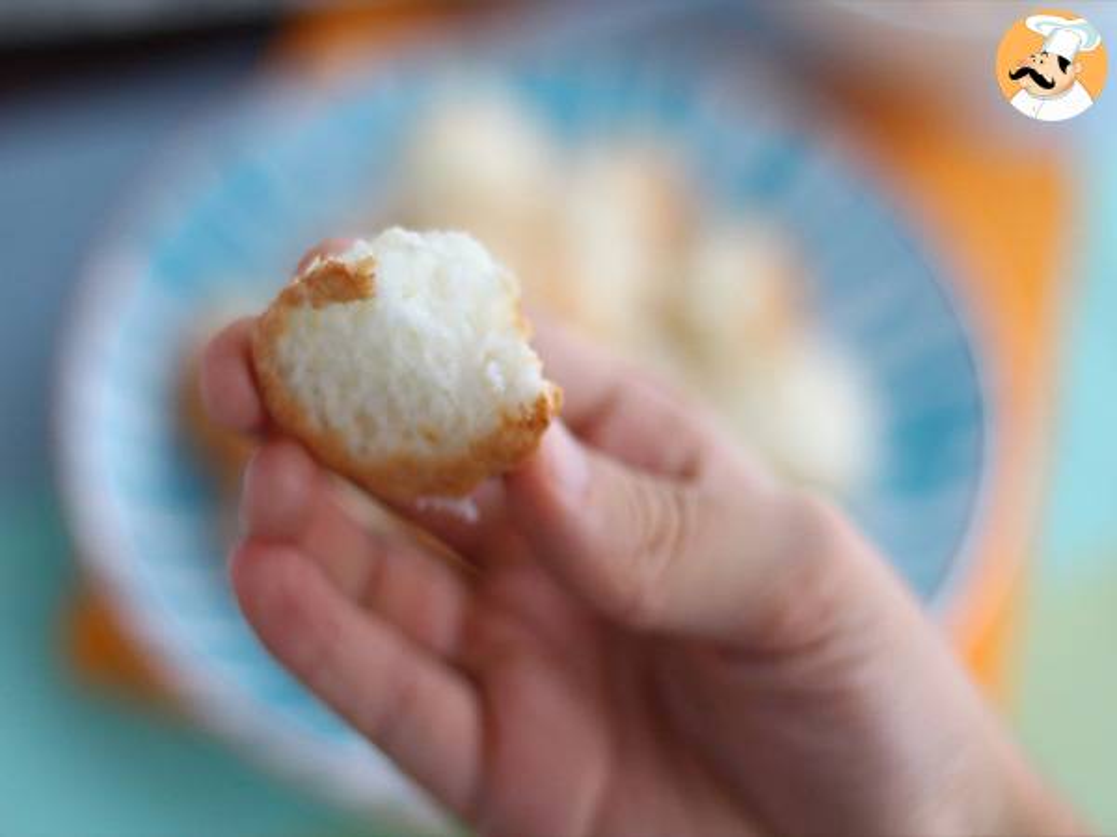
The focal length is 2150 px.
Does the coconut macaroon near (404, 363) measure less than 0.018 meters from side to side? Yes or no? no
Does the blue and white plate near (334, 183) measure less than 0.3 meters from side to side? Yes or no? yes
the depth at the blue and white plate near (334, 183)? 0.551 meters
